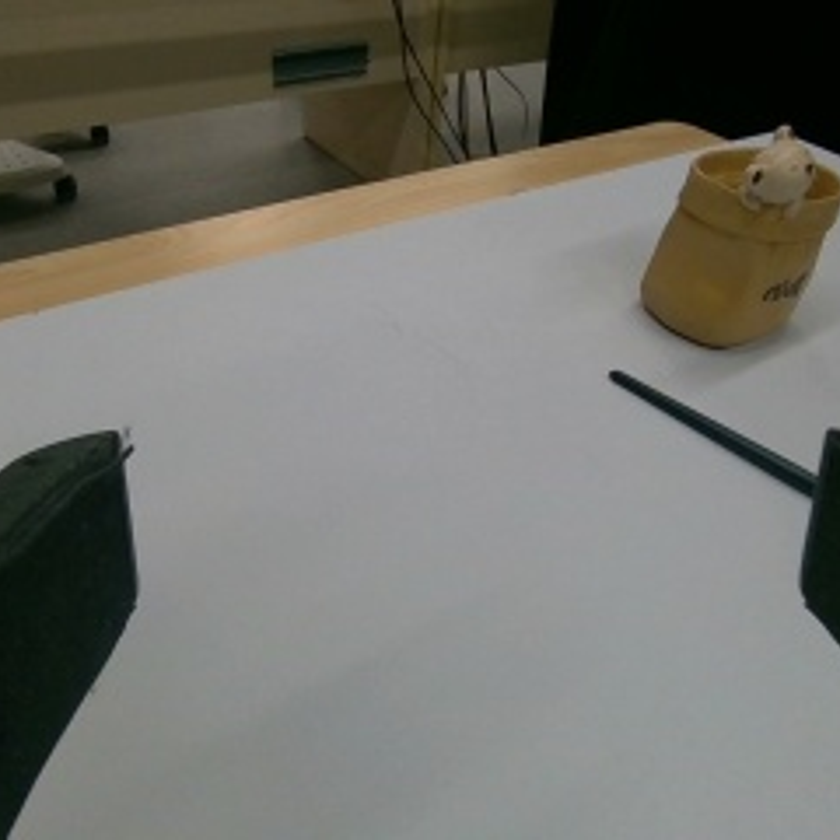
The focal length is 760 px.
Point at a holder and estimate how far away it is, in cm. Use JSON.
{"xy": [740, 246], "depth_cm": 35.0}
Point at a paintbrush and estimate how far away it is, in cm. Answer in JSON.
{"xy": [708, 432], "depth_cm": 32.9}
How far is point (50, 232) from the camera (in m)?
1.676
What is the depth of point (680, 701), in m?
0.234
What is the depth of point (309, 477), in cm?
30.0
